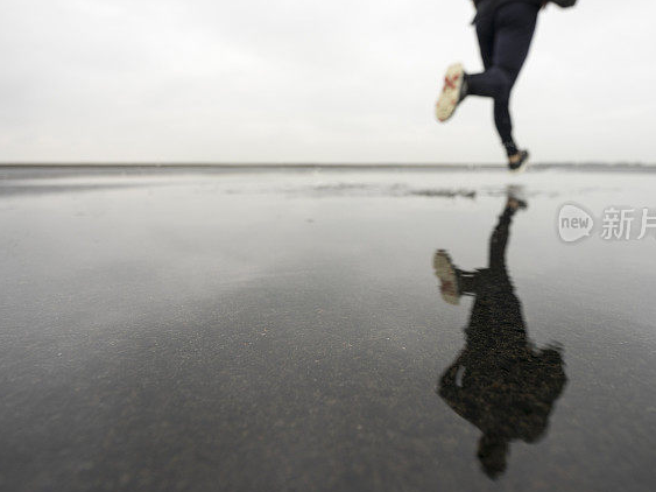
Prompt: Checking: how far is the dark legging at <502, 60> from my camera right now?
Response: It's 91 inches away.

